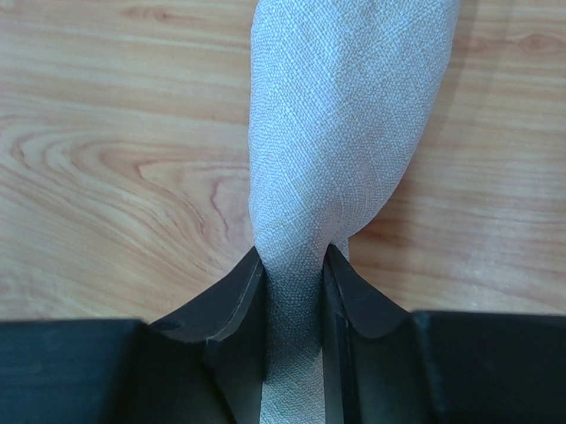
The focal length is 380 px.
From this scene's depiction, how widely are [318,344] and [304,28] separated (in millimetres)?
97

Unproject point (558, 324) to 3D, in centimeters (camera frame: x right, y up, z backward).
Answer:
(2.5, -1.0, -3.3)

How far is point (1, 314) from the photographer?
0.729 ft

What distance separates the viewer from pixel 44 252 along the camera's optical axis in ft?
0.673

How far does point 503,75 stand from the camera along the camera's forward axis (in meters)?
0.129

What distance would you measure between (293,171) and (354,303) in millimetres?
43

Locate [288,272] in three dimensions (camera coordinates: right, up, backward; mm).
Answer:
(2, -19, -117)

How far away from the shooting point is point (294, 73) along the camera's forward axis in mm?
108

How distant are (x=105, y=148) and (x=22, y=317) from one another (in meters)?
0.115

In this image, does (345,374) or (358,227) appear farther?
(358,227)

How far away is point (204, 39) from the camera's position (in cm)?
16.0

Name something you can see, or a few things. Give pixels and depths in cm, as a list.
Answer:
- cloth (346,132): 11.0 cm

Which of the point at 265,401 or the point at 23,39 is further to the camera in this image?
the point at 23,39

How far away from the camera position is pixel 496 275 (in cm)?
14.0

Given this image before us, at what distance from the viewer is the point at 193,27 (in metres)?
0.161

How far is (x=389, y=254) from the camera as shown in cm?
15.1

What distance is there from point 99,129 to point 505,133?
0.174 meters

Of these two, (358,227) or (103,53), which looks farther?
(103,53)
